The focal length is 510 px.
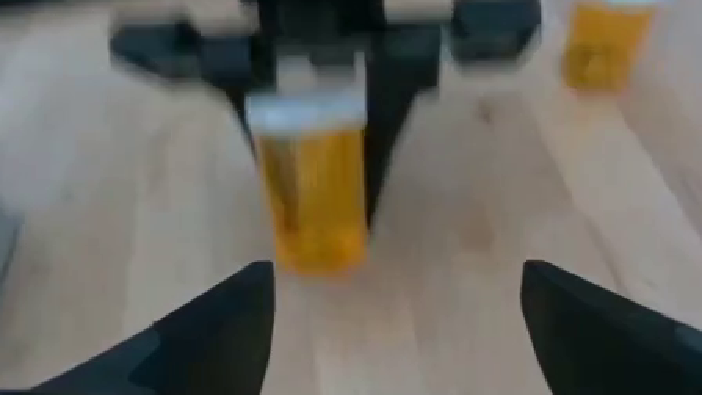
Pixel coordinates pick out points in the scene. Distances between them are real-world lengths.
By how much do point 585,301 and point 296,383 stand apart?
0.164 meters

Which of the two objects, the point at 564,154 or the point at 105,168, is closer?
the point at 564,154

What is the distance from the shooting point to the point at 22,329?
254mm

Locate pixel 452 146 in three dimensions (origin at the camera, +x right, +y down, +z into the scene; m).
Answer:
(0.057, -0.029, 0.286)

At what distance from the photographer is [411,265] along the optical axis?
0.811 ft

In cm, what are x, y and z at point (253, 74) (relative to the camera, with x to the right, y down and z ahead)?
(-3.9, -4.9, 20.3)

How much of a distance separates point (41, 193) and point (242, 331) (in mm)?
279

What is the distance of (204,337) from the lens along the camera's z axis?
72mm

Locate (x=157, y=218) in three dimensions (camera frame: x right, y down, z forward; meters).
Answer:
(-0.108, 0.012, 0.283)

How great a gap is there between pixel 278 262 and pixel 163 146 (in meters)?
0.117

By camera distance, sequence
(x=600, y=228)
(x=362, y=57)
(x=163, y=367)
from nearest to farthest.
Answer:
(x=163, y=367) < (x=362, y=57) < (x=600, y=228)

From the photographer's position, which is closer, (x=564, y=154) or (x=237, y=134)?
(x=564, y=154)

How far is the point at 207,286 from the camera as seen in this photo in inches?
10.03

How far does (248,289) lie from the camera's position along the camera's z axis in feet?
0.300

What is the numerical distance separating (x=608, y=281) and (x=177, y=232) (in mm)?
218

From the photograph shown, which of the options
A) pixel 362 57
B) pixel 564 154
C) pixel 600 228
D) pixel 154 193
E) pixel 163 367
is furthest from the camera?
pixel 154 193

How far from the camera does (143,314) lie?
250 millimetres

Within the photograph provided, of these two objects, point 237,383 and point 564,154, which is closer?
point 237,383

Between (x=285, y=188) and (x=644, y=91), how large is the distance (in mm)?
224

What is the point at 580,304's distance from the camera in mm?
83

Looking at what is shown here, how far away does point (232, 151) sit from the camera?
1.001 ft

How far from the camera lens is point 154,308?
251mm

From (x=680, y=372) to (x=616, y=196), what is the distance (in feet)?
0.705
